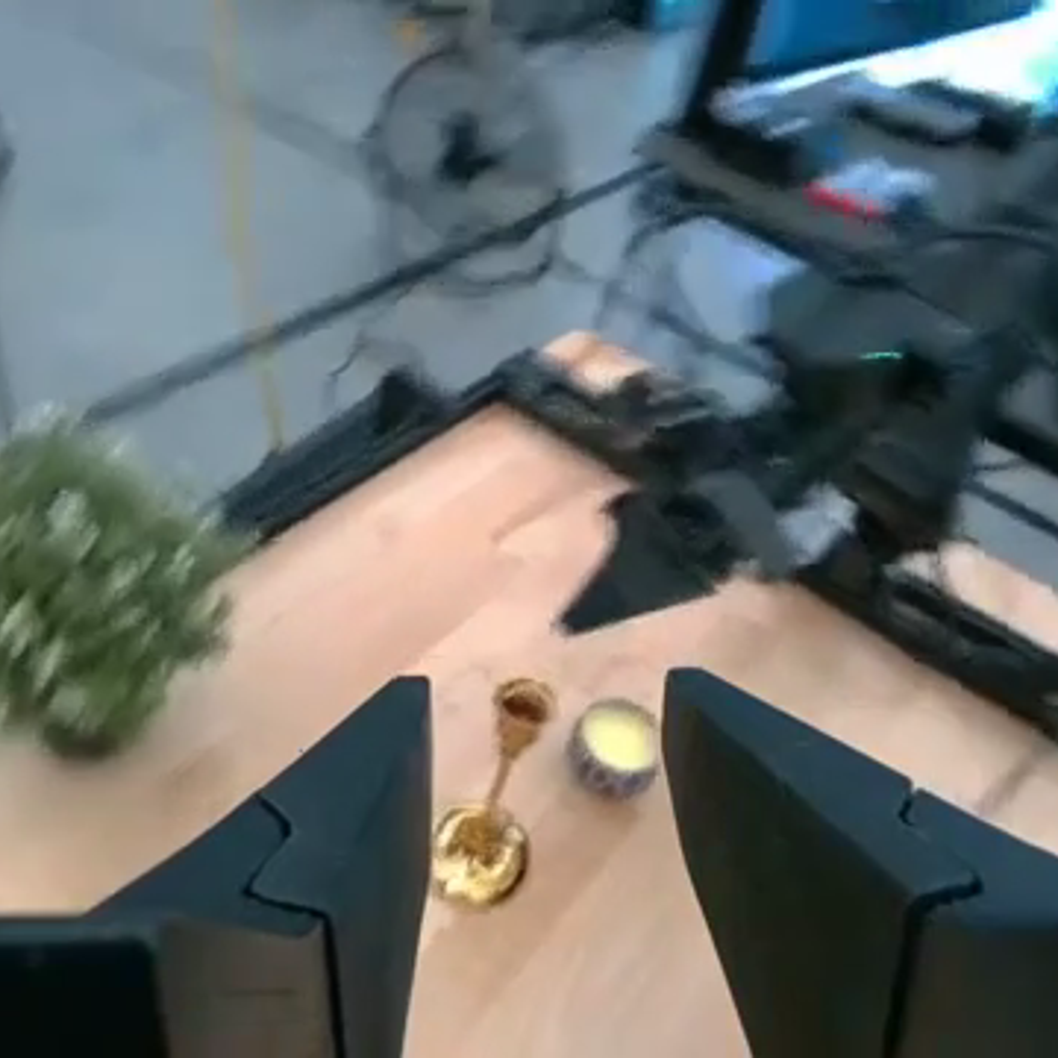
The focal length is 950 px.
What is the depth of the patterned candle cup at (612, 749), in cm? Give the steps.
Real size ≈ 6.5 cm
Opposite edges: (612, 700), (612, 797)
Size in pixels = 797 - 700 = 97 px
Depth = focal length × real size / size in pixels = 950 × 6.5 / 97 = 63.7 cm
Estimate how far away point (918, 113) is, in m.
1.228
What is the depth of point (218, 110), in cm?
341.6
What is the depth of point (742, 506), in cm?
43.0
